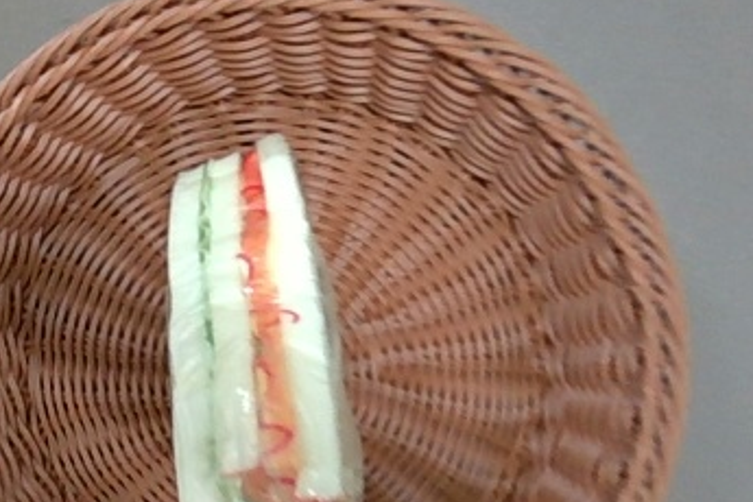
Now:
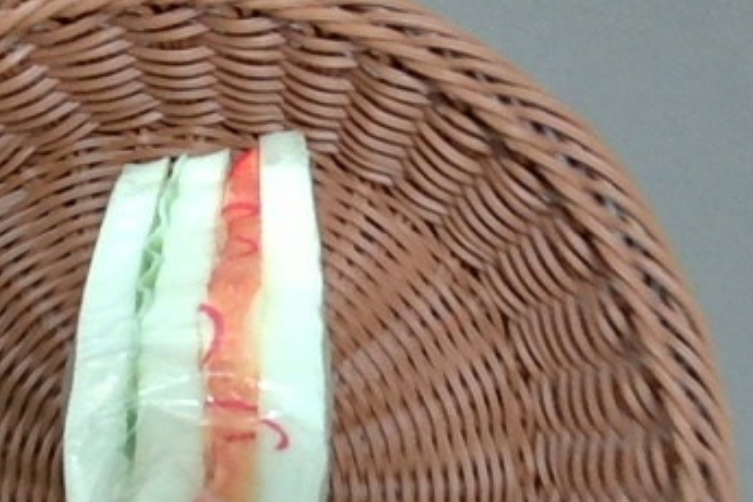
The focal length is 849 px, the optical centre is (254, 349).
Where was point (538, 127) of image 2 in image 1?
[514, 69]
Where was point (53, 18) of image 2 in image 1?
[153, 31]
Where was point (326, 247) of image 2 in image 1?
[367, 177]
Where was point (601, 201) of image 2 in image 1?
[566, 119]
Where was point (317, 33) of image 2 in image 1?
[344, 18]
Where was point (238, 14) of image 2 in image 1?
[285, 11]
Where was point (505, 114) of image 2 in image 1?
[487, 63]
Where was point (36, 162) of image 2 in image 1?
[144, 135]
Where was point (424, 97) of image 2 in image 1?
[427, 55]
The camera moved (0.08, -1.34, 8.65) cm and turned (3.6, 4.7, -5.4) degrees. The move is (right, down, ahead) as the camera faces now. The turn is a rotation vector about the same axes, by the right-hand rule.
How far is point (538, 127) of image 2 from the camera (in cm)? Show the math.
In image 1: (514, 69)
Lens distortion: small
With the camera's turn undone = (514, 69) rotated by (-3.6, -4.7, 5.4) degrees = (457, 154)
Parallax in x = 457 - 538 = -81 px
Pixels from centre = 457 - 254 = 203 px
Depth = (focal length * move right - pixels from centre * move ahead) / parallax = (849 * 0.08 - 203 * 8.65) / (-81) = (67.92 - 1755.95) / (-81) = -1688.03 / (-81) = 20.8 cm
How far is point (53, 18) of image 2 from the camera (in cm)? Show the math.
In image 1: (153, 31)
Lens distortion: small
With the camera's turn undone = (153, 31) rotated by (-3.6, -4.7, 5.4) degrees = (112, 76)
Parallax in x = 112 - 53 = 59 px
Pixels from centre = 112 - 254 = -142 px
Depth = (focal length * move right - pixels from centre * move ahead) / parallax = (849 * 0.08 - (-142) * 8.65) / 59 = (67.92 - (-1228.3)) / 59 = 1296.22 / 59 = 22.0 cm
